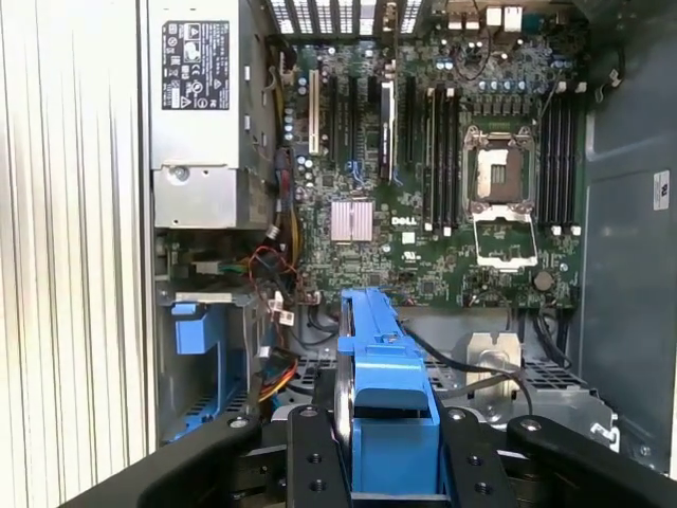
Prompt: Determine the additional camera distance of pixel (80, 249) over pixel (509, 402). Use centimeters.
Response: 11.5

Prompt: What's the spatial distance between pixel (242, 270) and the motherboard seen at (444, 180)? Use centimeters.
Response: 23.0

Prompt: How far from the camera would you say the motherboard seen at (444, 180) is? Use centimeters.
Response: 44.7

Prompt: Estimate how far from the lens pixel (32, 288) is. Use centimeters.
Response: 50.5

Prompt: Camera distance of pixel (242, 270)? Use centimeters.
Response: 39.7

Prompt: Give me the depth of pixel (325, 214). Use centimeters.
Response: 45.6

